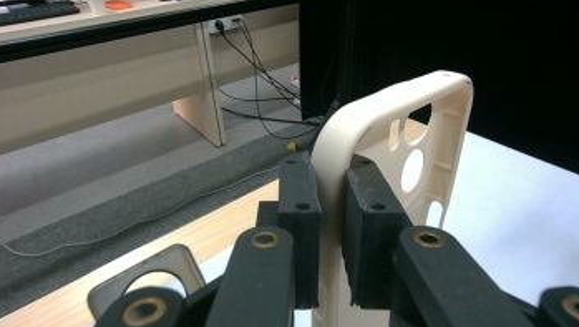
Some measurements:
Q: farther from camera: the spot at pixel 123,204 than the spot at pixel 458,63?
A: Yes
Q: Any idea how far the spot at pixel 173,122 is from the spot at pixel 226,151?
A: 0.5 metres
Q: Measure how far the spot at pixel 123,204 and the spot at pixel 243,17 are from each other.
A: 1.0 metres
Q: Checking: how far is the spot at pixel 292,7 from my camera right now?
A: 1.8 metres
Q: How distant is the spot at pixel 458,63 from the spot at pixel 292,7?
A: 0.9 metres
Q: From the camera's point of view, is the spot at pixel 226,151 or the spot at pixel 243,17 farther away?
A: The spot at pixel 226,151
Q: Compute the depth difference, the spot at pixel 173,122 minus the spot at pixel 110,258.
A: 0.9 metres
